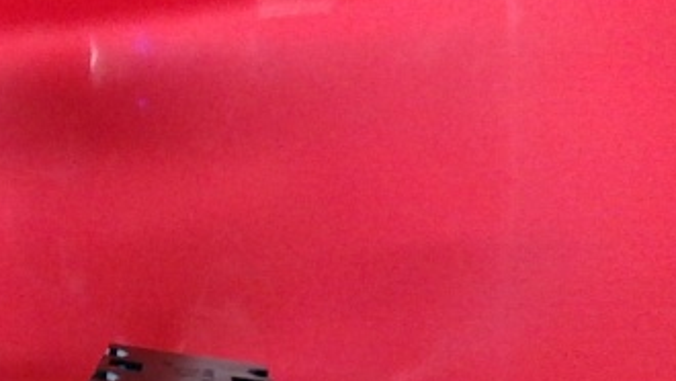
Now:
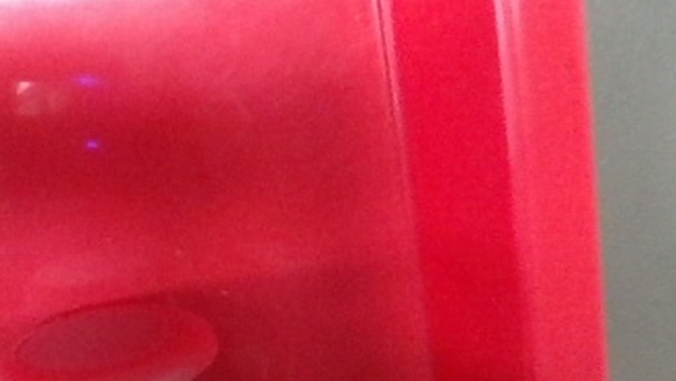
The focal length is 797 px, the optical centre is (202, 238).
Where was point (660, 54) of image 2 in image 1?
out of view
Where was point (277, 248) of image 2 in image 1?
out of view
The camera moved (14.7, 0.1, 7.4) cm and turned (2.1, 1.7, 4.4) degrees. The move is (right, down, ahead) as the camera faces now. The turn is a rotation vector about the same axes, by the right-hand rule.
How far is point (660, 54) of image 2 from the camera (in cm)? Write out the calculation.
Match in image 1: out of view, so can't triangulate
Estimated depth ≈ 16.2 cm
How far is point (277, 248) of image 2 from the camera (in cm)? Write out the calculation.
Match in image 1: out of view, so can't triangulate
Estimated depth ≈ 16.1 cm
